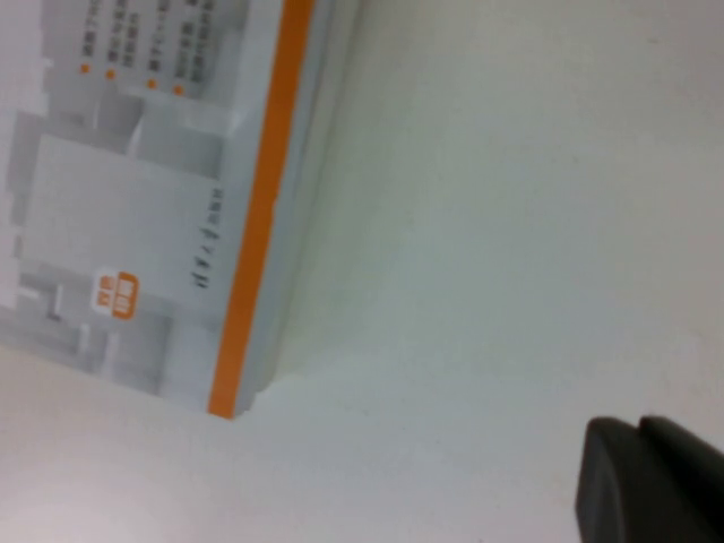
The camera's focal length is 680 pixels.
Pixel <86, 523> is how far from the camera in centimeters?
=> 27.4
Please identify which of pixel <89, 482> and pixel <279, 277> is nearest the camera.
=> pixel <279, 277>
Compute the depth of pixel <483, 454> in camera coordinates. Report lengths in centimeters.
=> 24.3
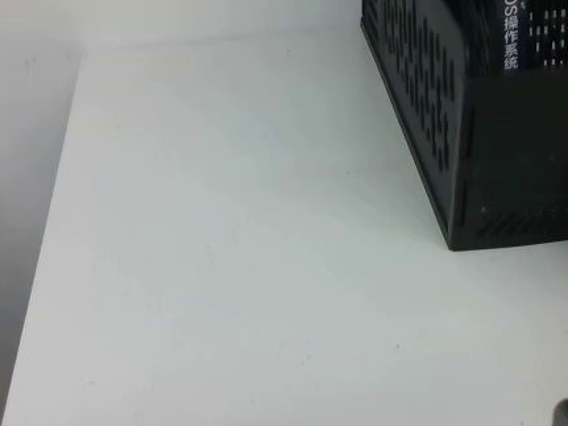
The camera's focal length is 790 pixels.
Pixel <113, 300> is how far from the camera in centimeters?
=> 37.0
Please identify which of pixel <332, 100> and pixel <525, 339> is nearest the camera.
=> pixel <525, 339>
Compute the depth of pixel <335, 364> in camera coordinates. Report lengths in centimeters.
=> 33.0
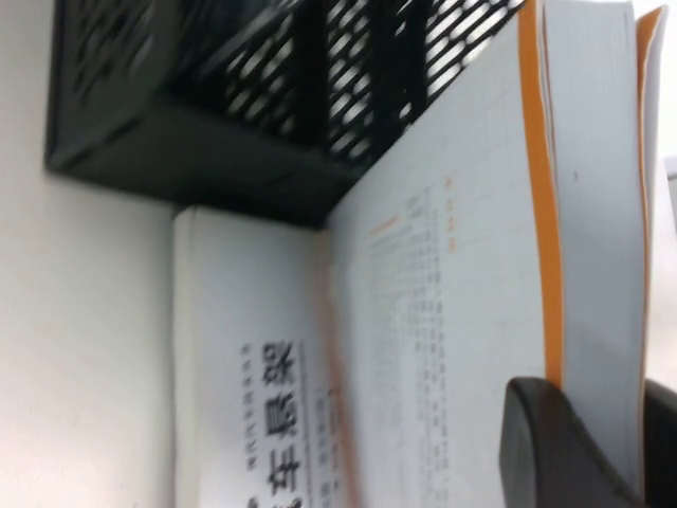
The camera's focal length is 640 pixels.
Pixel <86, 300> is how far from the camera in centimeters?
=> 32.8
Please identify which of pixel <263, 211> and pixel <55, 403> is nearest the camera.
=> pixel <55, 403>
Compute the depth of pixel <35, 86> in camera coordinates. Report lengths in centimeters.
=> 33.5
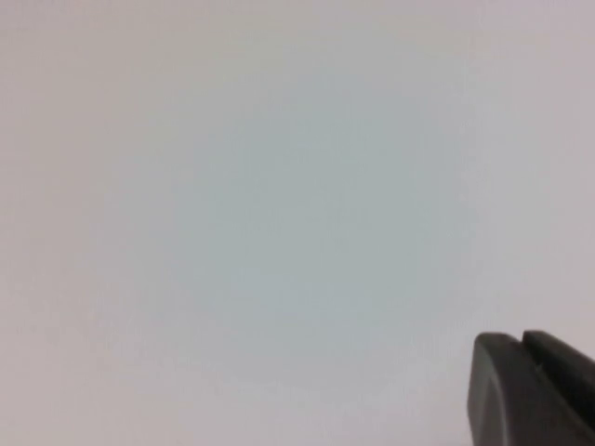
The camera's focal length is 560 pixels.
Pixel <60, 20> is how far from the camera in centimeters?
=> 37.4
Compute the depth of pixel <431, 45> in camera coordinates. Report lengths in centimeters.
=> 36.3
